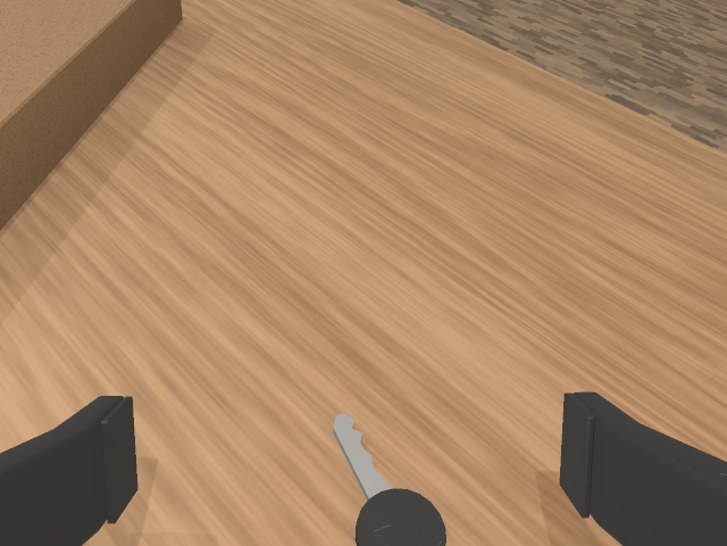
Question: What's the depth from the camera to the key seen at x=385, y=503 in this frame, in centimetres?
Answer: 15.2 centimetres.

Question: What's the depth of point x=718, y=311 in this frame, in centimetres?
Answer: 22.0 centimetres.

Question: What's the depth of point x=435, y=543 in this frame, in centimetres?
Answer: 14.7 centimetres.

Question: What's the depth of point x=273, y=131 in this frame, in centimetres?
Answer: 27.5 centimetres.

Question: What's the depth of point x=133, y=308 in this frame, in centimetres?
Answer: 19.3 centimetres.

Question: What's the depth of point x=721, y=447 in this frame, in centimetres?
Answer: 17.8 centimetres.

